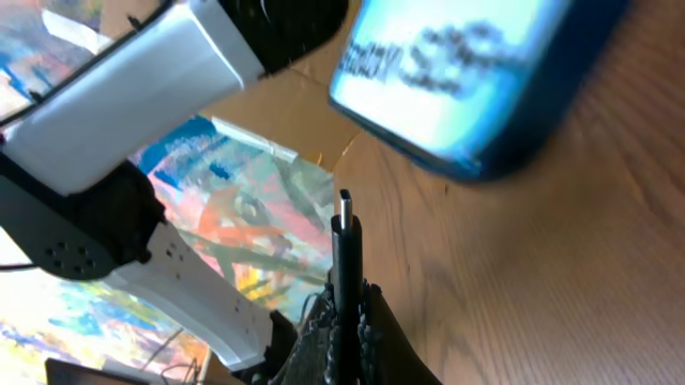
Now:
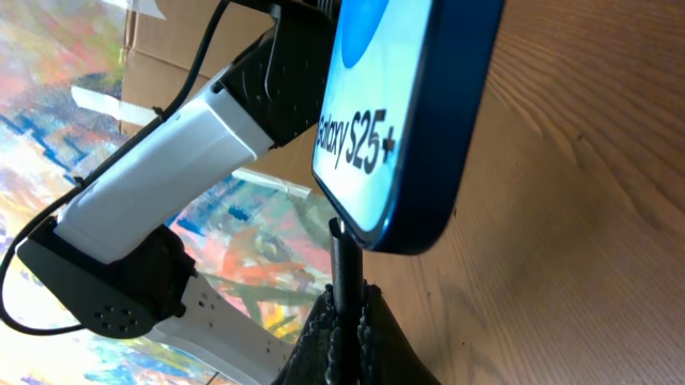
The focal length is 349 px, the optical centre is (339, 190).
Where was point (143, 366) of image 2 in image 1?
[111, 316]
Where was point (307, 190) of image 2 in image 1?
[293, 154]
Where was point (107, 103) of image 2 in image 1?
[84, 34]
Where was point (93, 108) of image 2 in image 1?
[67, 38]
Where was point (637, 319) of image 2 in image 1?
[630, 314]
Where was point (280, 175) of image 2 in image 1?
[267, 136]
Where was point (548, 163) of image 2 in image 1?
[554, 145]
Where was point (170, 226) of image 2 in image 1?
[147, 176]
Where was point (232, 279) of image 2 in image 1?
[208, 238]
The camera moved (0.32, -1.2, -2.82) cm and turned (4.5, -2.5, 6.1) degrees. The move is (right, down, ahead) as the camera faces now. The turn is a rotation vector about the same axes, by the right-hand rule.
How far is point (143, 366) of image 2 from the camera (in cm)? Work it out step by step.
In image 1: (111, 316)
Lens distortion: small
With the camera's turn undone = (111, 316) rotated by (-4.5, 2.5, -6.1) degrees = (141, 367)
Disparity in x = 141 − 143 = -2 px, too small to triangulate
Estimated depth ≈ 145.4 cm
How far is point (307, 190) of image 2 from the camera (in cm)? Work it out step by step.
In image 1: (293, 154)
Lens distortion: small
With the camera's turn undone = (293, 154) rotated by (-4.5, 2.5, -6.1) degrees = (306, 186)
Disparity in y = 186 − 190 = -4 px, too small to triangulate
Estimated depth ≈ 98.3 cm
